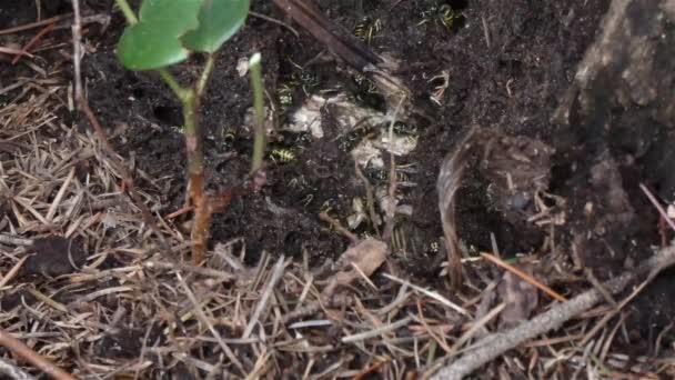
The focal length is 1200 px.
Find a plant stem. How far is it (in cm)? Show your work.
Position in the image: (197, 176)
Edge pixels: (188, 89), (201, 260)
Size in the image = √((201 - 188)² + (260 - 89)²) = 171 px
Real size ≈ 7.7 cm
Distance from the camera = focal length × real size / size in the image = 1200 × 7.7 / 171 = 54.0 cm
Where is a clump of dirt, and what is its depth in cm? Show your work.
Position in the image: (54, 257)
Edge pixels: (23, 265), (84, 251)
Size in the image = √((84 - 23)² + (265 - 251)²) = 63 px
Real size ≈ 2.9 cm
Distance from the camera = focal length × real size / size in the image = 1200 × 2.9 / 63 = 55.2 cm
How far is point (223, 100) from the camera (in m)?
0.62
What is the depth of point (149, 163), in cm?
61.1
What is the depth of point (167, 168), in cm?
61.2
